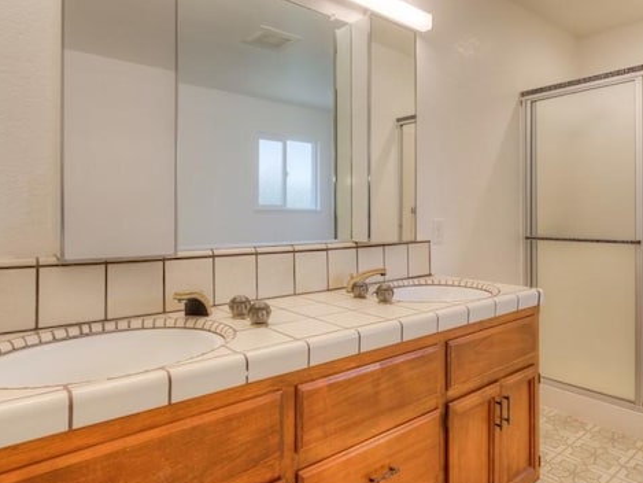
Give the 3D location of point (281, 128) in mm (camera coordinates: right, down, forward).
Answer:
(-140, -400, 1573)

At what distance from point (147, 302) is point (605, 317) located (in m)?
2.30

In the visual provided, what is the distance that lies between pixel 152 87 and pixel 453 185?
1.46 metres

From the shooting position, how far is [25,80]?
1073mm

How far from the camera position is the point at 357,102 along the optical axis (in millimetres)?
1767

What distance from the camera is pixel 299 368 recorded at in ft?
3.12

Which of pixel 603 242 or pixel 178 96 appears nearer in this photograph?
pixel 178 96

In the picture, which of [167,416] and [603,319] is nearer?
[167,416]

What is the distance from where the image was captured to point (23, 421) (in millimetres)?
651

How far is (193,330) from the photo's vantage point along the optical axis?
1127mm

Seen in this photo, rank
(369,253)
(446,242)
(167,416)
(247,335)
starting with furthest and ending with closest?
(446,242), (369,253), (247,335), (167,416)

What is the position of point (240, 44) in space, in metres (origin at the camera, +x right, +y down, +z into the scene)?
(-0.27, -0.65, 1.46)

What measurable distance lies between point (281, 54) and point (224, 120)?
0.35 metres

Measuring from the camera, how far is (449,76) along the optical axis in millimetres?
2090

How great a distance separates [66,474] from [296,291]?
912 millimetres

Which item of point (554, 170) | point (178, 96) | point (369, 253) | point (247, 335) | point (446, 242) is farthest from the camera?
point (554, 170)

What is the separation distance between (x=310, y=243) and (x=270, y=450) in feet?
2.70

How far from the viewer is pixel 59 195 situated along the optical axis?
1070 mm

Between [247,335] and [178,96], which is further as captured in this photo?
[178,96]

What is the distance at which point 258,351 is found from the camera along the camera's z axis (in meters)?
0.89

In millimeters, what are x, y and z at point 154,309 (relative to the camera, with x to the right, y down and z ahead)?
(-455, 183, 1236)

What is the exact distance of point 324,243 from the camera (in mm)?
1667

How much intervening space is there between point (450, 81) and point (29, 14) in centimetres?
168
